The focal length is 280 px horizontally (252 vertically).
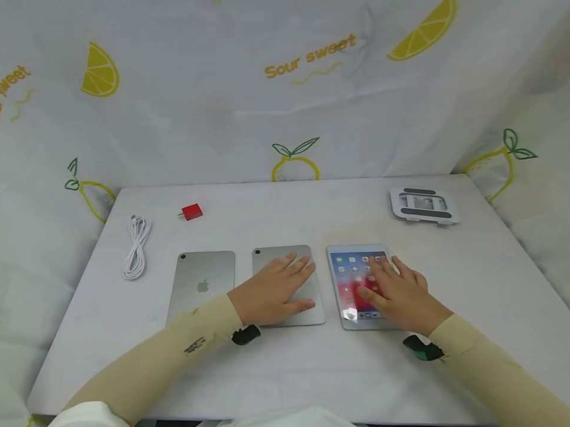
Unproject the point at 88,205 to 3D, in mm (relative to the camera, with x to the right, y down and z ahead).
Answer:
(-503, -22, 652)

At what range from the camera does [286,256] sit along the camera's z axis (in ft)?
1.732

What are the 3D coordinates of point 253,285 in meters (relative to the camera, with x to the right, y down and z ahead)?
(-0.052, 0.129, 0.447)

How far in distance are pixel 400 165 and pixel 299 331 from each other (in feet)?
1.797

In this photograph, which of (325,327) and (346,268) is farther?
(346,268)

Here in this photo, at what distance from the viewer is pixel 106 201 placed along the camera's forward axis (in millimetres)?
750

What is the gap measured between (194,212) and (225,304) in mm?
363

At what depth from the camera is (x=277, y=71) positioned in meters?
0.525

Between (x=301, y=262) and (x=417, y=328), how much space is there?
207 mm

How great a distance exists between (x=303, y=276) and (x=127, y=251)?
432 millimetres

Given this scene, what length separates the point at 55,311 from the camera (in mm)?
518

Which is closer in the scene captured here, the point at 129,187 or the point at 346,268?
the point at 346,268

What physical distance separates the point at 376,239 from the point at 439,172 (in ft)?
1.036

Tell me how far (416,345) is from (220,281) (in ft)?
1.229

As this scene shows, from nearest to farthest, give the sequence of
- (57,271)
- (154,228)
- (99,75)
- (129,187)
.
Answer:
(99,75) < (57,271) < (154,228) < (129,187)

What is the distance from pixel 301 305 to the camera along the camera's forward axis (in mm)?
455

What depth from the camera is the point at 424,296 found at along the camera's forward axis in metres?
0.488

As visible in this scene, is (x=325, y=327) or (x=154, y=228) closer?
(x=325, y=327)

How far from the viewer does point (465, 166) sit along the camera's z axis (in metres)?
0.802

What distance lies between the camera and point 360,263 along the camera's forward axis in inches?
25.18

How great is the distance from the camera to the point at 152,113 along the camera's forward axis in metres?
0.596

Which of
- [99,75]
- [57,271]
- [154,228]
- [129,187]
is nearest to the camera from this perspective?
[99,75]

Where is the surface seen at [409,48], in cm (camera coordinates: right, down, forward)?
(23.3, -34.9, 56.7)
